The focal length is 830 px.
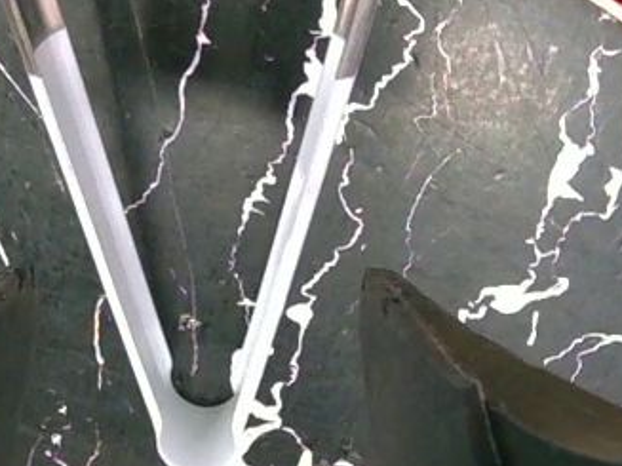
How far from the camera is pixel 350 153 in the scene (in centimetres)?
20.7

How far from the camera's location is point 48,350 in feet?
0.796

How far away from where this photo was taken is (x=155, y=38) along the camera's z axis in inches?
7.55

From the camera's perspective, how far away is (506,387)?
92mm

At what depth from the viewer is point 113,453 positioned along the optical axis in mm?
264

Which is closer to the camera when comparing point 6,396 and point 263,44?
point 6,396

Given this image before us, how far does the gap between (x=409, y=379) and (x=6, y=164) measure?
141mm

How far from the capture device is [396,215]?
21.6cm

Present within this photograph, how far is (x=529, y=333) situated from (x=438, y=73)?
8.2 centimetres

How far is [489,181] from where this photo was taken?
0.211m

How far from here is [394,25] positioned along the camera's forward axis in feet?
0.623

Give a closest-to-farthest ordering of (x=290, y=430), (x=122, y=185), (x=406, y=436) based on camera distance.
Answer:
(x=406, y=436), (x=122, y=185), (x=290, y=430)

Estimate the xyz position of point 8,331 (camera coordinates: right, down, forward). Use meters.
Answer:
(-0.050, 0.016, 0.132)

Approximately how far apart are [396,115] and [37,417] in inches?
5.84

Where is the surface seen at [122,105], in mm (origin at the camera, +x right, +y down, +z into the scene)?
(-47, -32, 201)

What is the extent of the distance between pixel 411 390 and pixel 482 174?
0.110 meters

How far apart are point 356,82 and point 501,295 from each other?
0.073m

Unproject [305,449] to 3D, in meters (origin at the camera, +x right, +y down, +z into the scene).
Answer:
(-0.002, 0.067, 0.261)

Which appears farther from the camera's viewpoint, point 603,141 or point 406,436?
point 603,141

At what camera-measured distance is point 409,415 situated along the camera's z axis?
0.367 feet

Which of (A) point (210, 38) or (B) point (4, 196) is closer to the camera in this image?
(A) point (210, 38)

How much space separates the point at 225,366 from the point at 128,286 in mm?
44

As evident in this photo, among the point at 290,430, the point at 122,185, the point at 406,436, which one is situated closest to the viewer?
the point at 406,436
